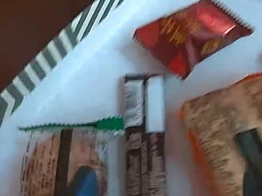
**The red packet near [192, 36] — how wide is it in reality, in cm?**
3.7 centimetres, roughly.

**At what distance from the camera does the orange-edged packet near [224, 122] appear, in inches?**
Somewhere near 6.1 inches.

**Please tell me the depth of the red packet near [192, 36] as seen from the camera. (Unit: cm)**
Its depth is about 17.9 centimetres.

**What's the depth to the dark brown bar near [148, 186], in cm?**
Depth: 15.2 centimetres.

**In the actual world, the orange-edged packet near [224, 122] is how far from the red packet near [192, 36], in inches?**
Roughly 2.3 inches in a straight line.

